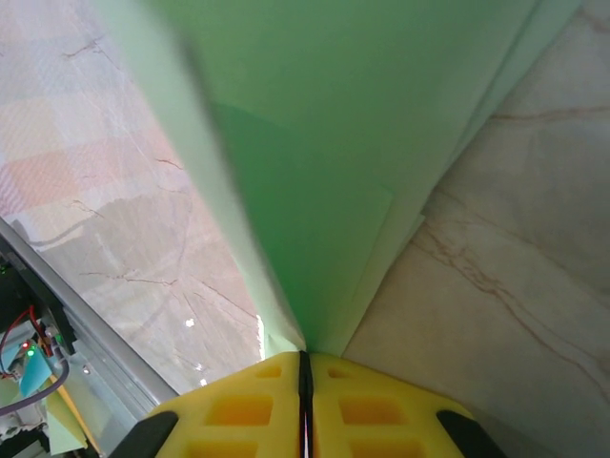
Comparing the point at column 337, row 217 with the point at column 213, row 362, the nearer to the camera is the point at column 337, row 217.
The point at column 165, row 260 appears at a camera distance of 131 mm.
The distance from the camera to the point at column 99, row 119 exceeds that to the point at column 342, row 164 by 58 mm.
